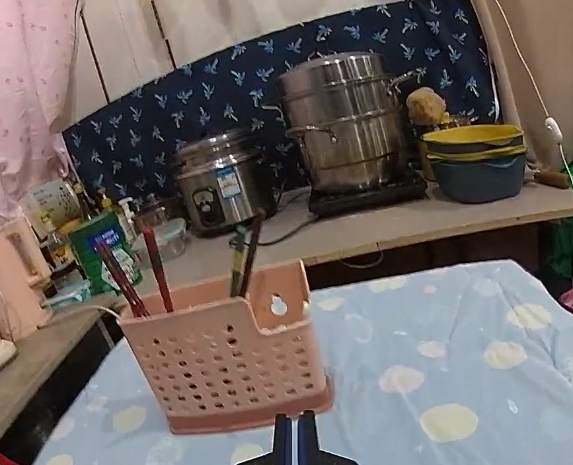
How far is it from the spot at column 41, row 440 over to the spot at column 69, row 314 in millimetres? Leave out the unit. 278
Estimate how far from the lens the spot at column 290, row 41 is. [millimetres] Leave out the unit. 1181
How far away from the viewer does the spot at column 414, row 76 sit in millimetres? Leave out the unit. 1148
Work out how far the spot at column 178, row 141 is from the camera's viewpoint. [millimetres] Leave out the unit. 1329
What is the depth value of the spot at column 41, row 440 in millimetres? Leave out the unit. 625
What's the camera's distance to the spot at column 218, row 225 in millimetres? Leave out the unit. 1075
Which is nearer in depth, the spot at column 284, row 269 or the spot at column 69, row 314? spot at column 284, row 269
